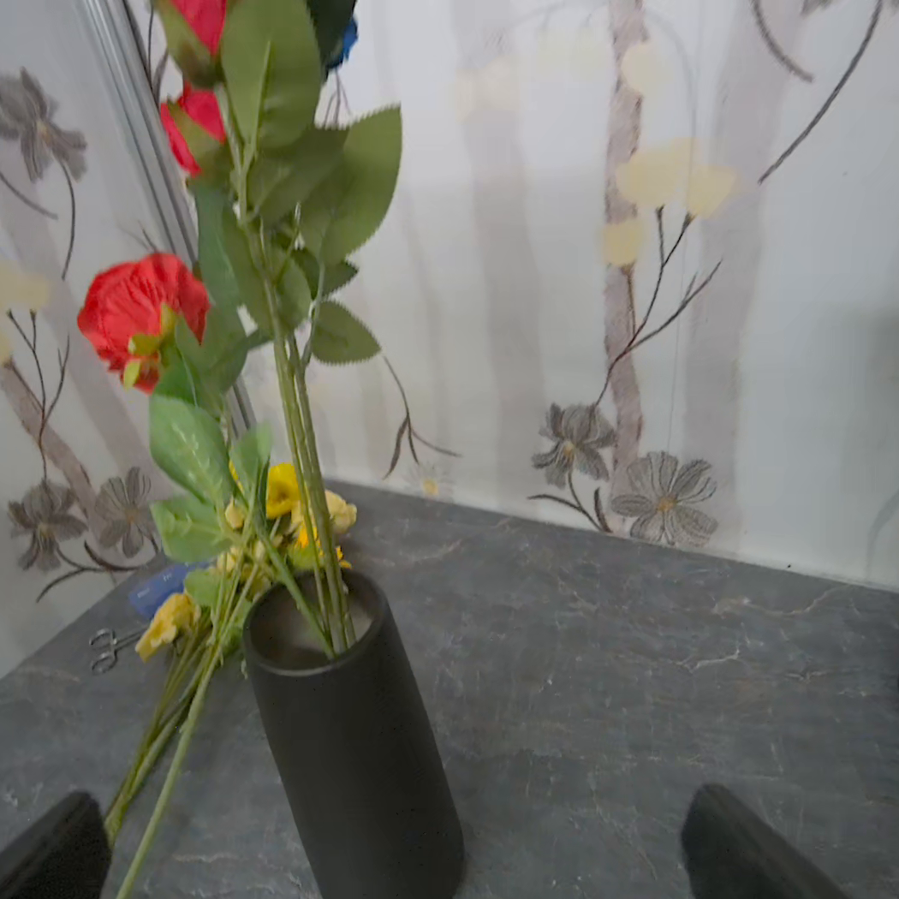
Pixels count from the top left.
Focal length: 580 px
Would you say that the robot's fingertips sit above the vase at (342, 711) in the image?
No.
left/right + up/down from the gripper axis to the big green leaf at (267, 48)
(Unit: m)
Move 0.044 m to the left and 0.130 m up.
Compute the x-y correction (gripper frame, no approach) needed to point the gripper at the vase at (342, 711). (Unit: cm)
The alignment correction needed for the vase at (342, 711) in the gripper frame is 2.1 cm to the left and 11.4 cm down.
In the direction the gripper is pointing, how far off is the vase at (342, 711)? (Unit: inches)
5.4 in forward.
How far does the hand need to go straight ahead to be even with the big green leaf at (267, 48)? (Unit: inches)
The big green leaf at (267, 48): 7.4 in.
